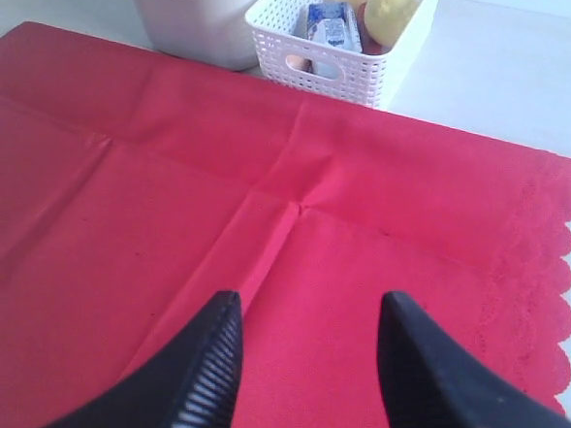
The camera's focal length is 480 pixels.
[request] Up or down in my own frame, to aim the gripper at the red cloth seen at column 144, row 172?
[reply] In the gripper's frame, pointing straight at the red cloth seen at column 144, row 172 requires the gripper to move down.
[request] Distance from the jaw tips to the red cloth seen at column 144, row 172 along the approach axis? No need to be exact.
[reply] Projected onto the approach axis, the distance from the fingertips to the red cloth seen at column 144, row 172 comes to 32 centimeters.
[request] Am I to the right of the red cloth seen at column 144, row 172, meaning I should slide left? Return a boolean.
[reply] true
